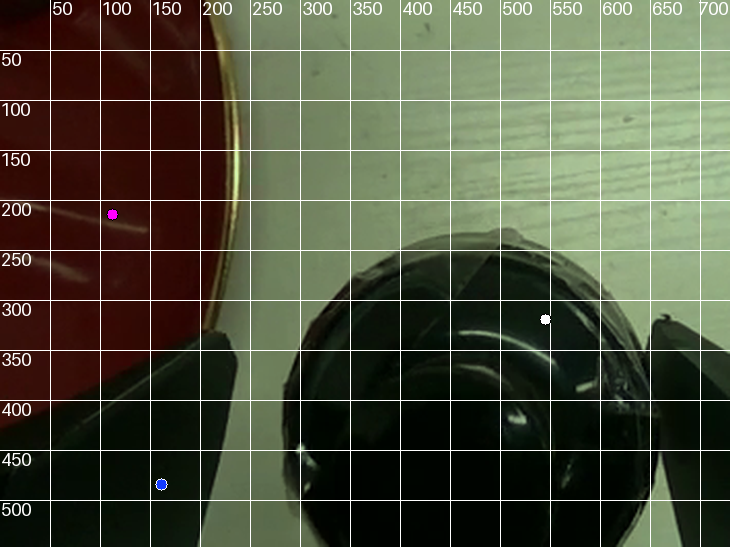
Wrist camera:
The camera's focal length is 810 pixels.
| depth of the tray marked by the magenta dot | 0.241 m |
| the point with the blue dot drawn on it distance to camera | 0.118 m |
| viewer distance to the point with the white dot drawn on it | 0.116 m |
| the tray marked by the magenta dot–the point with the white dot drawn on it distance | 0.161 m |
